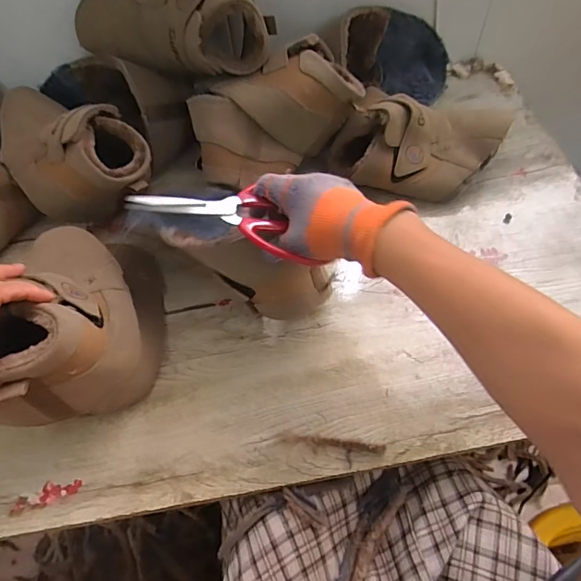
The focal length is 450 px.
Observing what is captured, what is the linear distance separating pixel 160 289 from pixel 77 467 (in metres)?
0.22

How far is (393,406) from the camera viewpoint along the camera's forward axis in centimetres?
47.1

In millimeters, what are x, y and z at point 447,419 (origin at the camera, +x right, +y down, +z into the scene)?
(160, 132, 461)

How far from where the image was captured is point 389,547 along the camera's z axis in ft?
1.51

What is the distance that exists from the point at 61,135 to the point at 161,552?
23.34 inches

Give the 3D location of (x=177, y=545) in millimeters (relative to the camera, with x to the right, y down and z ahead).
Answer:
(-168, 380, 673)

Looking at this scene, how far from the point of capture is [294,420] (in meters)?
0.47

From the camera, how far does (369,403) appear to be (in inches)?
18.68

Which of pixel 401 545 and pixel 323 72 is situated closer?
pixel 401 545

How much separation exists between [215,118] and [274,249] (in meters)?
0.27

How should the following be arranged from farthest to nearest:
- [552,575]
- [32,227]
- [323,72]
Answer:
[32,227] > [323,72] > [552,575]

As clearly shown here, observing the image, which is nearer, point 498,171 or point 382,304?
point 382,304

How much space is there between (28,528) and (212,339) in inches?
9.95

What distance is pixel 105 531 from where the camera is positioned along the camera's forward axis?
707 millimetres

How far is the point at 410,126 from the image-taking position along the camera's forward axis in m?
0.58

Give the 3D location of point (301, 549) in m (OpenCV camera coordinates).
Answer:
(0.010, 0.242, 0.422)

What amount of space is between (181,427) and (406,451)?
0.23 m

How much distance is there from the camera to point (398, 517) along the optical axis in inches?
18.50

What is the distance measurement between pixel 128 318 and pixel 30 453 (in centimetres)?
18.2

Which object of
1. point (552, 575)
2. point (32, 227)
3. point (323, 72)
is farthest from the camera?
point (32, 227)

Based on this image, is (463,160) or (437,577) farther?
(463,160)

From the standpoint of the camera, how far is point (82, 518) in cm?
43.3

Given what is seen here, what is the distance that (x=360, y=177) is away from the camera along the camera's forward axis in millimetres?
596
